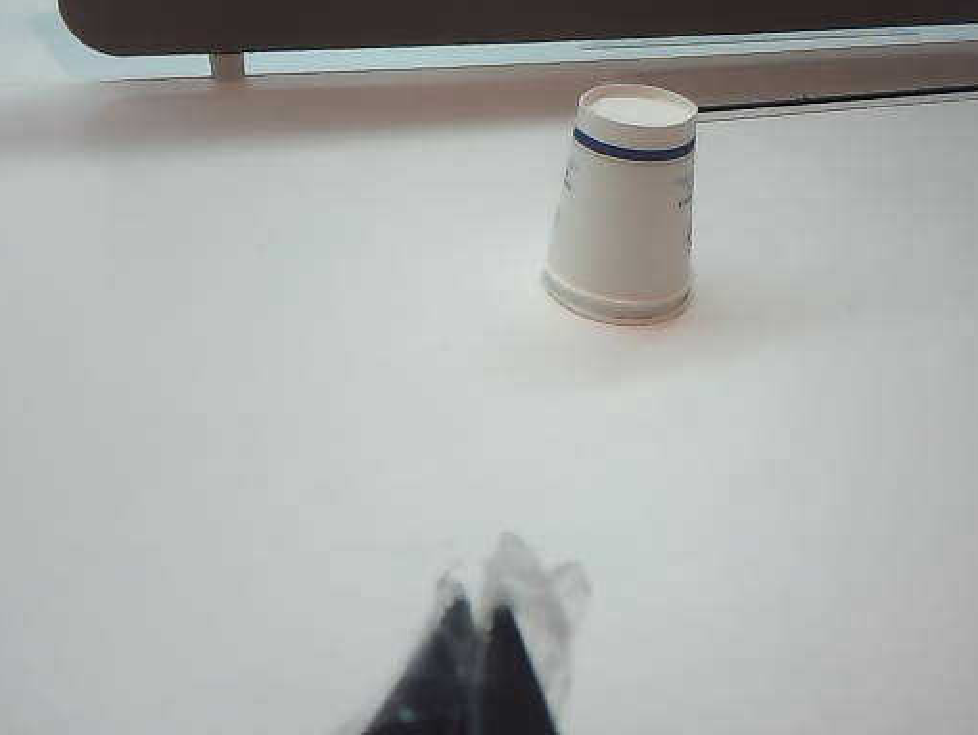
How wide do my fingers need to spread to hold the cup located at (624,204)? about 6.2 cm
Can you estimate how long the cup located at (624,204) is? about 11.1 cm
